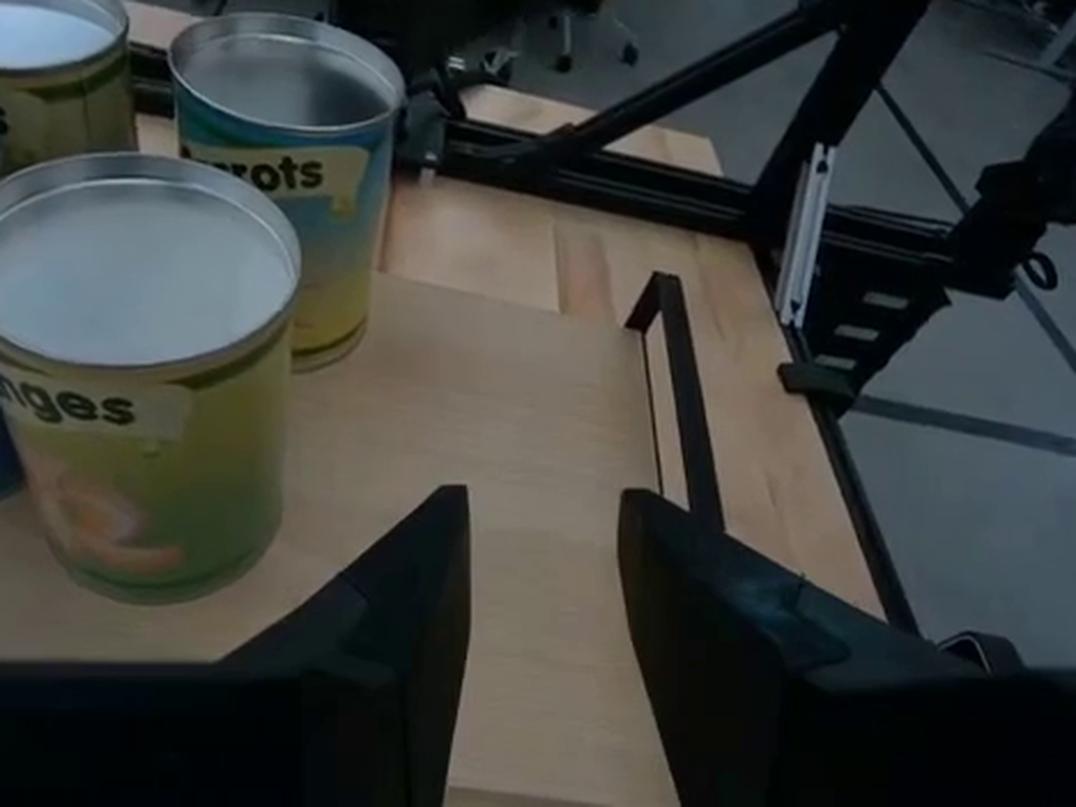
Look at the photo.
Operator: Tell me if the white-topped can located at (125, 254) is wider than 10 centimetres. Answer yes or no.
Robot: no
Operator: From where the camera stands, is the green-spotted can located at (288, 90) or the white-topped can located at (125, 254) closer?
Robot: the white-topped can
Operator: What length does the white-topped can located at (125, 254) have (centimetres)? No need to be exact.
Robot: ~11 centimetres
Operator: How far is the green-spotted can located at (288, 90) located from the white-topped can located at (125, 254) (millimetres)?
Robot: ~101 millimetres
